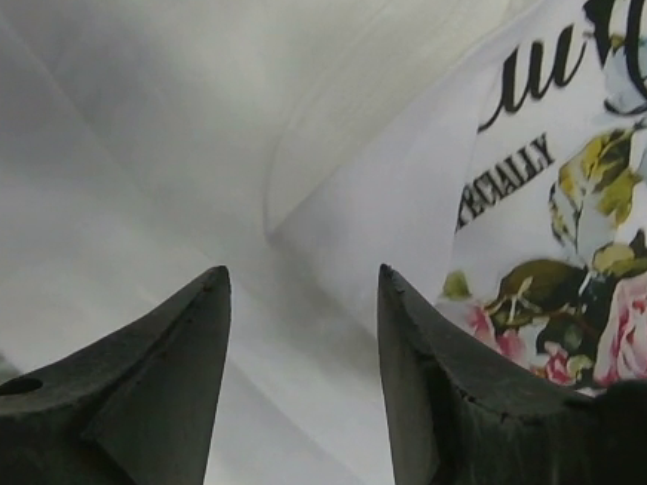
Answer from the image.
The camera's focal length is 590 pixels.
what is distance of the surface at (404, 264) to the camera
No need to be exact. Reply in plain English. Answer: The depth is 191 millimeters.
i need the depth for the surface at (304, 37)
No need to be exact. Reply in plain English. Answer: Approximately 170 millimeters.
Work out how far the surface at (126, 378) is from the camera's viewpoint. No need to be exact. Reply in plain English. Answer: About 81 millimeters from the camera.
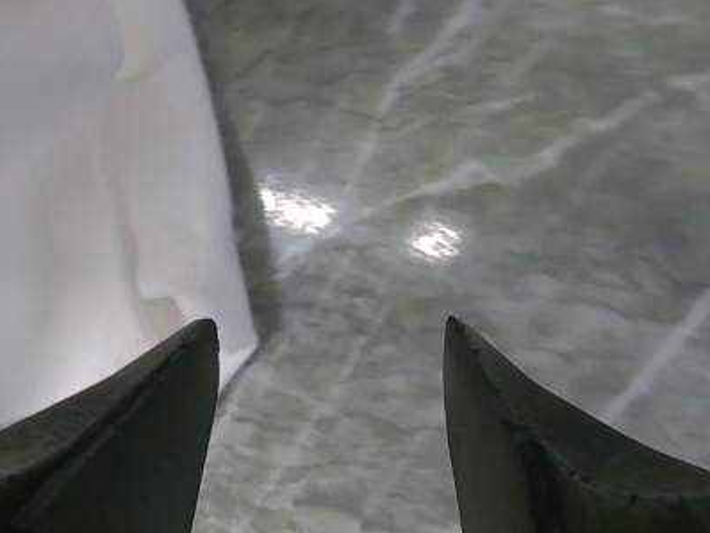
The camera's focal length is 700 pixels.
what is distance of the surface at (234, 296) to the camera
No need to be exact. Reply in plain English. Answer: The depth is 247 millimeters.
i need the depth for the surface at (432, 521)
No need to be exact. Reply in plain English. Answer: Approximately 250 millimeters.
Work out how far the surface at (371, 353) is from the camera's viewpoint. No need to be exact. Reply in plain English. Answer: About 236 millimeters from the camera.
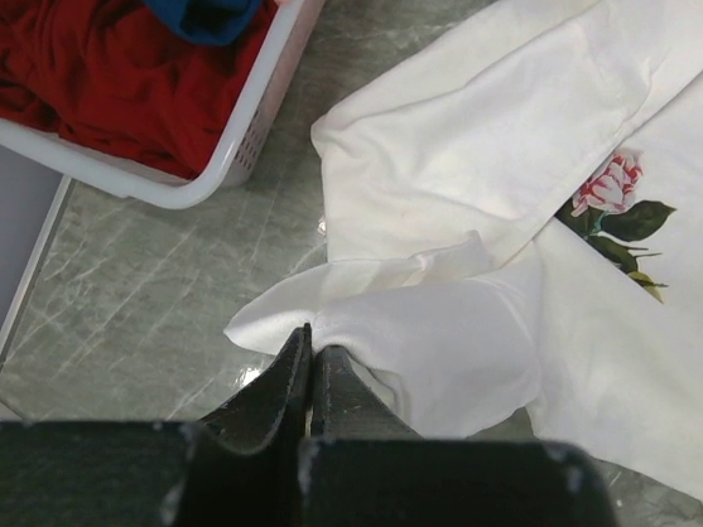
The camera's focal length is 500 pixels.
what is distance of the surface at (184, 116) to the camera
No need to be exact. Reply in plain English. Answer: The depth is 313 millimeters.
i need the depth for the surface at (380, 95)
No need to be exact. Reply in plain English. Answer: Approximately 397 millimeters.
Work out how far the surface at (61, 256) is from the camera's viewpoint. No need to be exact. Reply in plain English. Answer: About 448 millimeters from the camera.
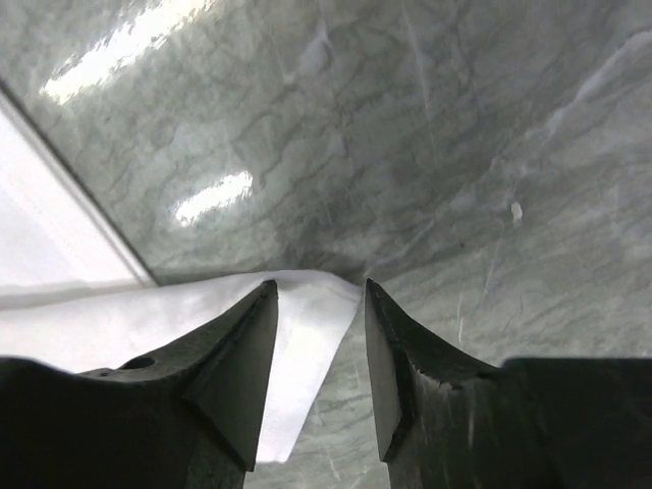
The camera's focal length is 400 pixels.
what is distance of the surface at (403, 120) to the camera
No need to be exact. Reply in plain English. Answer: The depth is 118 millimeters.
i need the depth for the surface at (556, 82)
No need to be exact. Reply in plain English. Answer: Approximately 111 millimeters.
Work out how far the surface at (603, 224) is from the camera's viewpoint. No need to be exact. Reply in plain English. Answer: About 139 millimeters from the camera.
